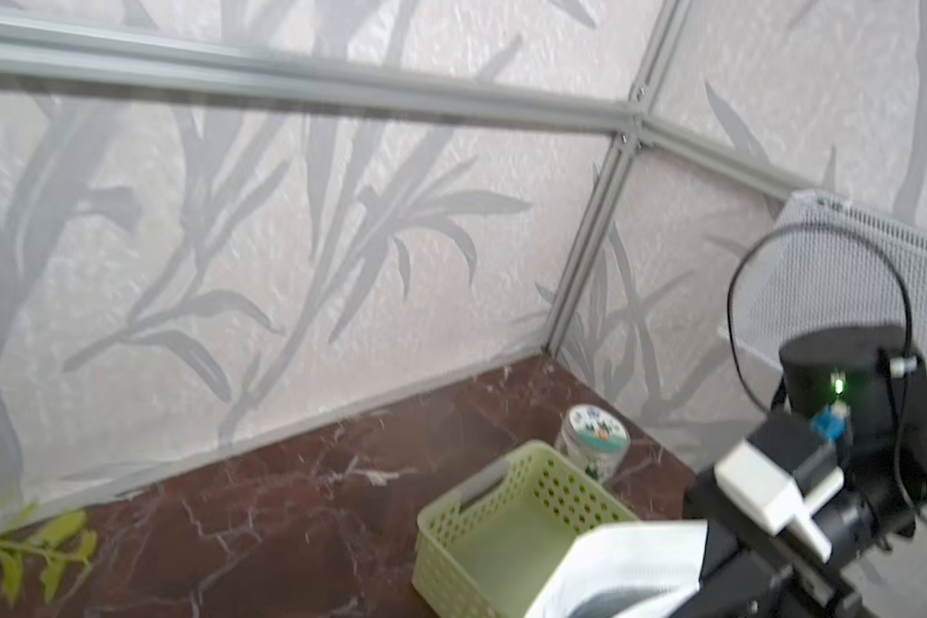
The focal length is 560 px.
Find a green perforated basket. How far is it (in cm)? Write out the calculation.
Position in the image: (499, 531)
Endpoints: (429, 603), (580, 470)
Size in the image = sqrt((580 - 429)^2 + (603 - 470)^2) = 201 px
Physical size ≈ 22.2 cm
Distance from the camera = focal length * physical size / size in the image = 560 * 22.2 / 201 = 61.9 cm
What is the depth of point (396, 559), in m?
0.59
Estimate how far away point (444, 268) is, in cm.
78.4
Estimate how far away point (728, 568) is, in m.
0.32
